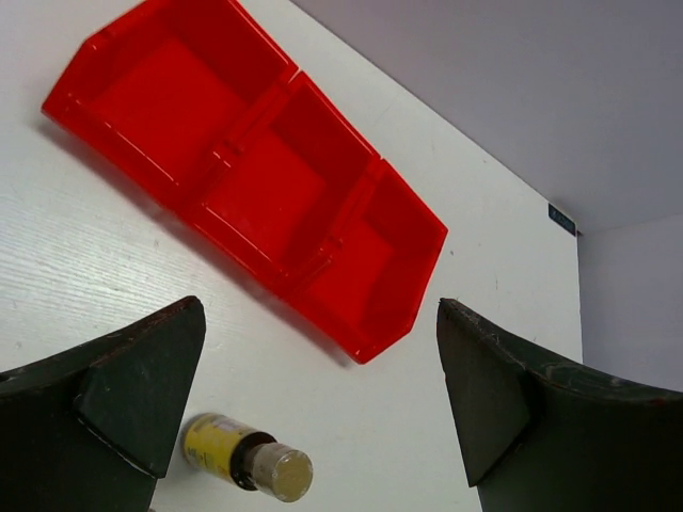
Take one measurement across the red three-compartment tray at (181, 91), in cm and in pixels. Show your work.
Real size ≈ 36.1 cm
Edges: (105, 29), (426, 285)
Size in the image = √((426 - 105)² + (285 - 29)²) = 411 px
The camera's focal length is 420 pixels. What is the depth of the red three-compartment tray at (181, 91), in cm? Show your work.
Depth = focal length · real size / size in the image = 420 · 36.1 / 411 = 36.9 cm
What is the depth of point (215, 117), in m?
0.42
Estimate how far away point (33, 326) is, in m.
0.30
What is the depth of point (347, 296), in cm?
47.8
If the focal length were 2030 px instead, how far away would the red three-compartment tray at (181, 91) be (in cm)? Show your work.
Depth = focal length · real size / size in the image = 2030 · 36.1 / 411 = 178.3 cm
